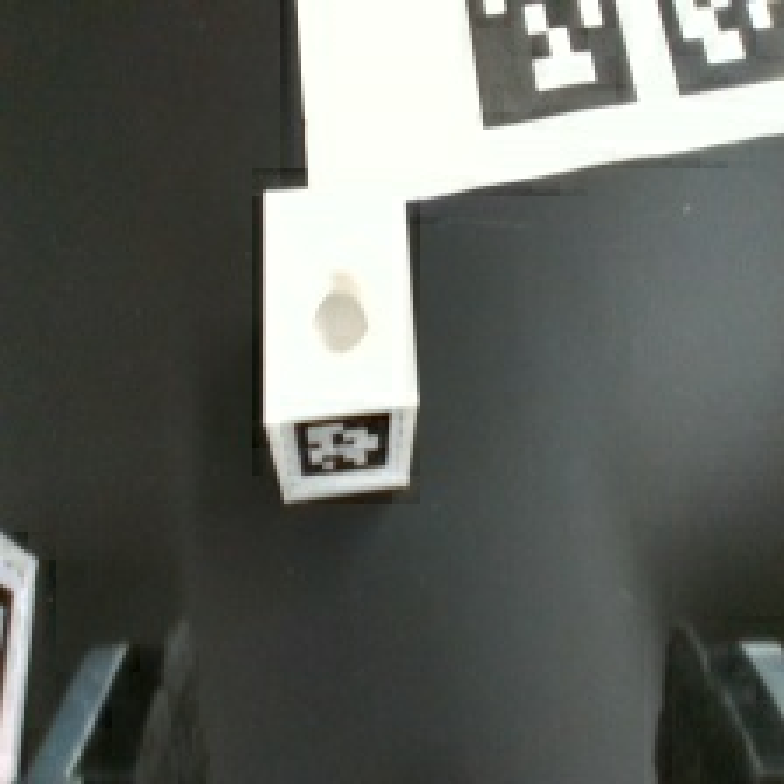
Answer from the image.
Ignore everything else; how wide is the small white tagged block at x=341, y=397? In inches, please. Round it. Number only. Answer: 1
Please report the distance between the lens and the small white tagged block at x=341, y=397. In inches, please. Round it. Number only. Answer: 4
